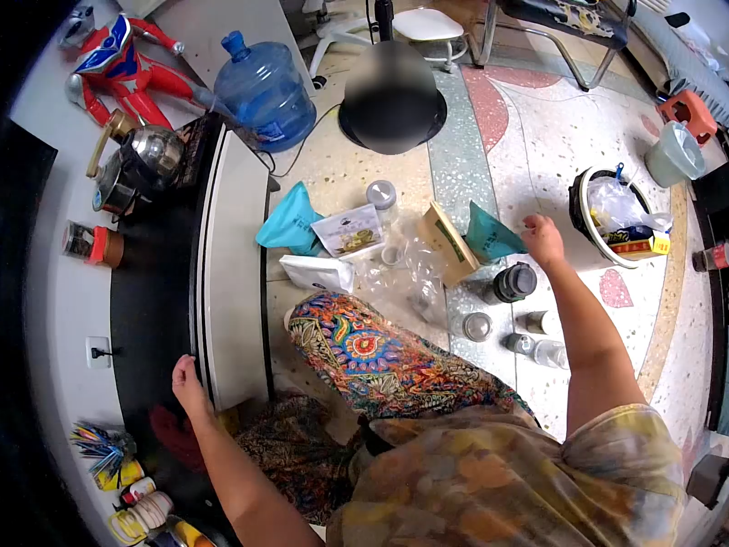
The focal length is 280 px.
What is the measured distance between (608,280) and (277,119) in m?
1.232

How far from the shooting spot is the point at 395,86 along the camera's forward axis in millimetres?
925

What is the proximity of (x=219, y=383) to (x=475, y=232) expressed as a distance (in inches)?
25.63

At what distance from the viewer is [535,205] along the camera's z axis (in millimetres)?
767

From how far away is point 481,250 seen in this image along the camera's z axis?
64.1 centimetres

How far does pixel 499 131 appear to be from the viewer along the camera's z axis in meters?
0.829

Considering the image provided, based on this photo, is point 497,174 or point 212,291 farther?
point 497,174

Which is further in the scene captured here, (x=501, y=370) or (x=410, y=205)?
(x=410, y=205)

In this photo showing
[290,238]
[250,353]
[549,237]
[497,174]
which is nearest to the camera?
[549,237]

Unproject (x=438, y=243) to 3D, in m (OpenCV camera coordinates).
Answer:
(0.190, -0.078, 0.703)

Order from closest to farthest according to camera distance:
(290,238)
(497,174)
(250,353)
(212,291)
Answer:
1. (212,291)
2. (250,353)
3. (290,238)
4. (497,174)

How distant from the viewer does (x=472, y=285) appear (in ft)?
2.481

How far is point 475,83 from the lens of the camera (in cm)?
87.8

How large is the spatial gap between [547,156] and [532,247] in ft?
2.124

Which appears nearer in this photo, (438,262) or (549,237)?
(549,237)

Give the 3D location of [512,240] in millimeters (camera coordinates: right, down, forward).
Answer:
(323, -76, 553)

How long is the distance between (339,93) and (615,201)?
1.018 metres

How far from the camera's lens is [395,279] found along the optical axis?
30.43 inches

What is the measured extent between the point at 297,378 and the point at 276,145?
0.804 m

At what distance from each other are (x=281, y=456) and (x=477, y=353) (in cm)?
58.2

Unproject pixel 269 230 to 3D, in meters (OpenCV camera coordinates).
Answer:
(-0.225, -0.102, 0.631)

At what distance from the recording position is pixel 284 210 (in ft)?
2.086

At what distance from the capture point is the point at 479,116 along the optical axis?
2.804 ft
